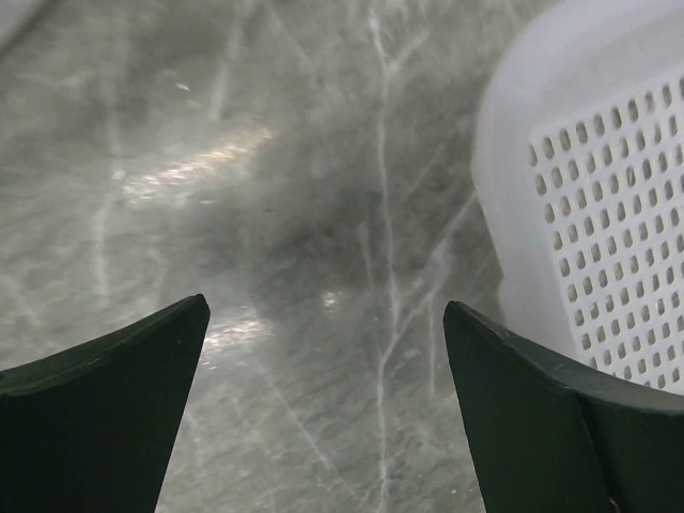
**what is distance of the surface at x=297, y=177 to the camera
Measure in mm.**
202 mm

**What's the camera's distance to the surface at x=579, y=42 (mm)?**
203 mm

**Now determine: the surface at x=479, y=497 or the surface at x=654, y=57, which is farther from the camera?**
the surface at x=479, y=497

